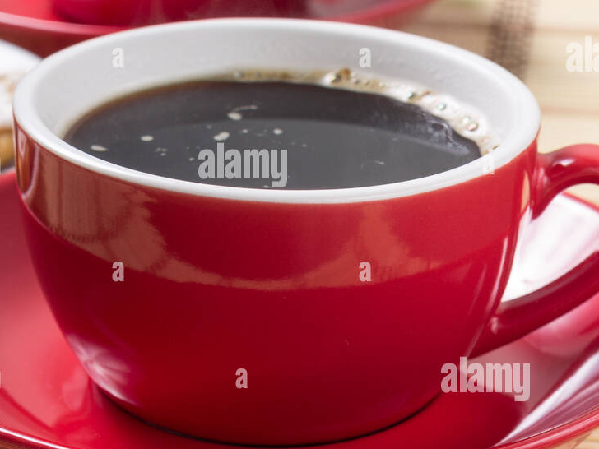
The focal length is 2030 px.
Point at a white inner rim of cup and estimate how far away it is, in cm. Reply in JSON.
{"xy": [265, 50], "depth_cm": 37.6}
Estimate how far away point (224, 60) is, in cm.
37.6
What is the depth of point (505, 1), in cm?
52.9
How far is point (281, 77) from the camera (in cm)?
37.3
